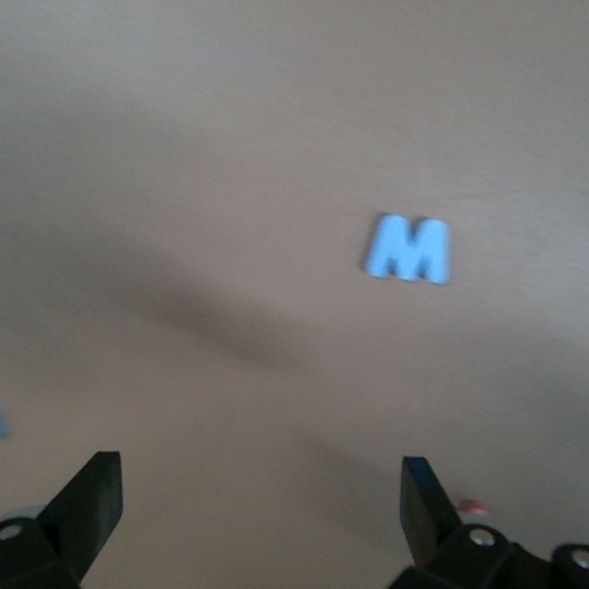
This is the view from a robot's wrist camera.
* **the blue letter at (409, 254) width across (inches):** 1.1
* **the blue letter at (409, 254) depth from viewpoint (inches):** 9.2
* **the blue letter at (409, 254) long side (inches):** 1.5
